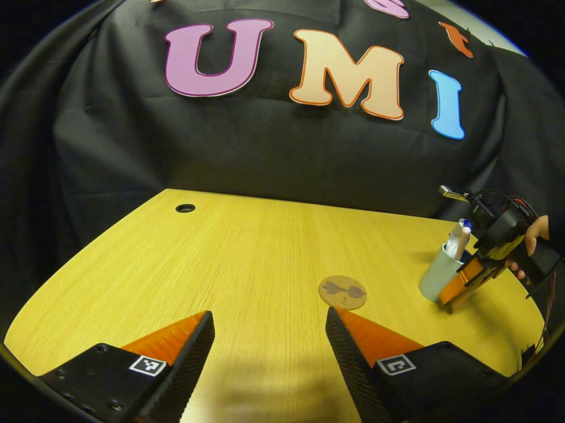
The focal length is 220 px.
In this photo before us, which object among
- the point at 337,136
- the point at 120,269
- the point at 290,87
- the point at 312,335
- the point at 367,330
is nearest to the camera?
the point at 367,330

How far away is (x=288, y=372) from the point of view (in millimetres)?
187

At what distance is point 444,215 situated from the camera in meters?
0.704

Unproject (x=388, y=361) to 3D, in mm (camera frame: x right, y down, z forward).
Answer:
(49, 74, 66)

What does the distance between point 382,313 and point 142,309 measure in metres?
0.364

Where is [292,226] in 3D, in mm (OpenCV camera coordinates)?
(24, 41, 539)

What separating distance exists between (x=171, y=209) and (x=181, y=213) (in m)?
0.039

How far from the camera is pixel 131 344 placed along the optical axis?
0.074 meters

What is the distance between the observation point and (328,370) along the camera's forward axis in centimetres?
19.0

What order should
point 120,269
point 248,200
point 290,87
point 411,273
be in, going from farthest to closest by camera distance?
point 248,200 > point 290,87 > point 411,273 > point 120,269

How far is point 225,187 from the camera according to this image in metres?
0.632

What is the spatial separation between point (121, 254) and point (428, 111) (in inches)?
36.27

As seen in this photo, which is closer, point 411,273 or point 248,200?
point 411,273

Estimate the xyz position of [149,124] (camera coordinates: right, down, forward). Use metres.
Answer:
(-0.372, -0.286, 0.489)

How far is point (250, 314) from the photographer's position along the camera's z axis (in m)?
0.270

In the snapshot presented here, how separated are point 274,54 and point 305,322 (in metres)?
0.667

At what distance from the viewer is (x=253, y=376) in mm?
175

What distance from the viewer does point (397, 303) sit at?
0.310 metres

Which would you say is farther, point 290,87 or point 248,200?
point 248,200

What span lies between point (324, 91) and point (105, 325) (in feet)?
2.344

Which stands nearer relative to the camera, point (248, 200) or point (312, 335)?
point (312, 335)

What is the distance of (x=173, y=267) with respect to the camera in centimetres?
33.0

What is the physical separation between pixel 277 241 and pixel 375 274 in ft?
0.728
